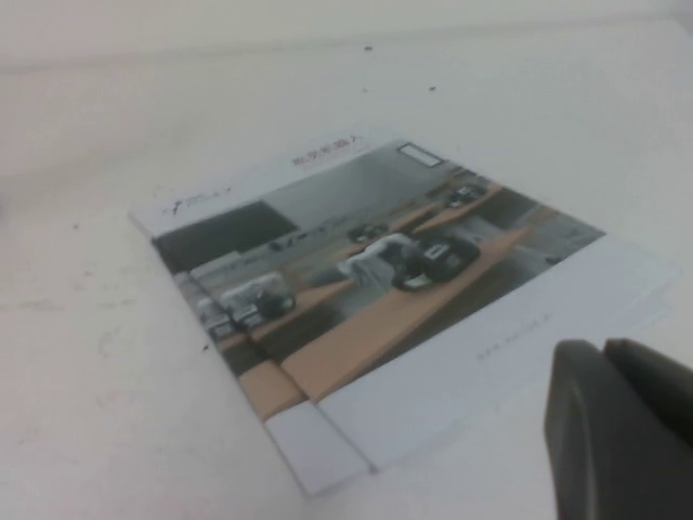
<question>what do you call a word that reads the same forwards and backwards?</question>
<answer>it's called a palindrome.</answer>
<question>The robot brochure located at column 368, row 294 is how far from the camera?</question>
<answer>Approx. 37.7 centimeters.</answer>
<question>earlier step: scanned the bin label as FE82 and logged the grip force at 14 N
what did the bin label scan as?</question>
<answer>the bin label scanned as FE82.</answer>
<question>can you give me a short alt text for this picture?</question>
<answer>printed brochures on a pale surface</answer>
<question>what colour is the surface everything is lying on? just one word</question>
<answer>white</answer>
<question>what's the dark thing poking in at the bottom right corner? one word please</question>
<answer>gripper</answer>
